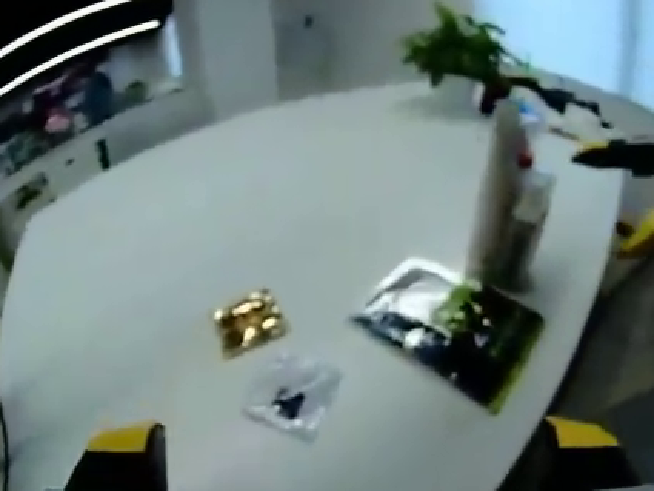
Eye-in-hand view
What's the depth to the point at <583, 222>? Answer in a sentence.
The point at <583, 222> sits 39.3 centimeters from the camera.

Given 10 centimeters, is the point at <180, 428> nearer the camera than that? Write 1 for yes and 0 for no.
0

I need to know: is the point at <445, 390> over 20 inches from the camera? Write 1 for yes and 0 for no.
0

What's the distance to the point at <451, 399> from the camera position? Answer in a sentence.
Looking through the camera, the point at <451, 399> is about 21.1 centimeters away.

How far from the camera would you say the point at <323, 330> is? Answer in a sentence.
From the lens, the point at <323, 330> is about 28.0 centimeters away.

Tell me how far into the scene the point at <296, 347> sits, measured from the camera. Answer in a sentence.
Measured from the camera, the point at <296, 347> is 26.9 centimeters away.

